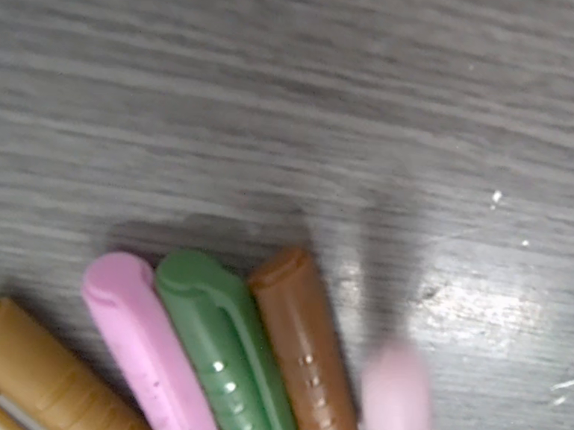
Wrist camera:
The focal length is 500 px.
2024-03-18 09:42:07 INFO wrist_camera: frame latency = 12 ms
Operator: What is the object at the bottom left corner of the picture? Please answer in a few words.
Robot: A tan or mustard-coloured capped marker
Operator: depth of the brown cap at (305, 367)
Use a full sentence.
Robot: The distance between the camera and the brown cap at (305, 367) comes out to 102 millimeters.
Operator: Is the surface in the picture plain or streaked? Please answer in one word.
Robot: Streaked
Operator: Please report the distance between the lens and the blurred pale pink cap at (398, 427). Use a full sentence.
Robot: In this image, the depth of the blurred pale pink cap at (398, 427) is roughly 114 millimeters.
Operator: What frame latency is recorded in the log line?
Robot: The recorded frame latency is 12 ms.
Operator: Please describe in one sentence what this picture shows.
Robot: Several capped pens or markers in different colours lie along the lower part of a grey, wood-grained surface, with a blurred pale pink object near them.
Operator: The spot at (36, 298) or the spot at (367, 70), which one's closer? Use a full sentence.
Robot: Checking the spot at (367, 70) against the spot at (36, 298), the one with less depth is the spot at (367, 70).
Operator: Could you work out the distance between the spot at (375, 181) and the blurred pale pink cap at (398, 427)? Use a full sentence.
Robot: A string stretched from the spot at (375, 181) to the blurred pale pink cap at (398, 427) would measure 58 millimeters.
